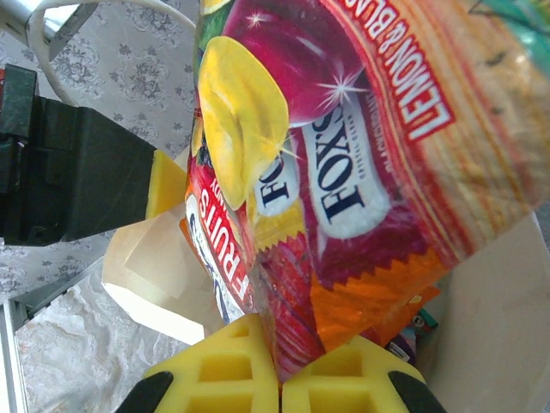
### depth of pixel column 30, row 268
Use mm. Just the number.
511

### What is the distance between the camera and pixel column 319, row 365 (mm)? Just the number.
70

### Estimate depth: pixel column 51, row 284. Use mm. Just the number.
550

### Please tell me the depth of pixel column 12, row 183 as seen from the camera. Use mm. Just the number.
119

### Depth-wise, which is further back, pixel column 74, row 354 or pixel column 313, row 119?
pixel column 74, row 354

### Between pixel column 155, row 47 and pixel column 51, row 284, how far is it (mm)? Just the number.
417

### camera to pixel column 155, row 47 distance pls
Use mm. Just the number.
423

